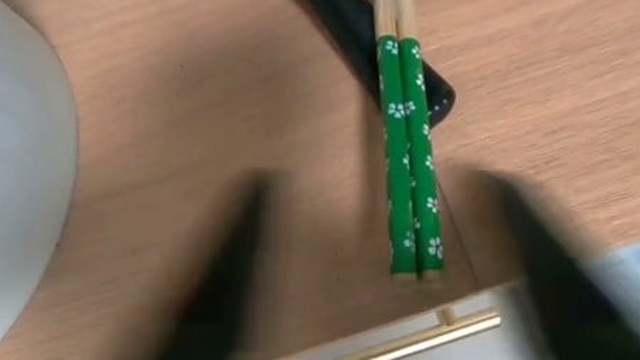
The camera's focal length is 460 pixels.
the black utensil at <350, 29> z-depth (cm): 15.9
distance camera to pixel <378, 156> (cm): 15.5
pixel <586, 143> range from camera (cm): 14.2
pixel <492, 109> observed depth (cm): 15.3
pixel <606, 75> distance from viewpoint (cm): 14.7
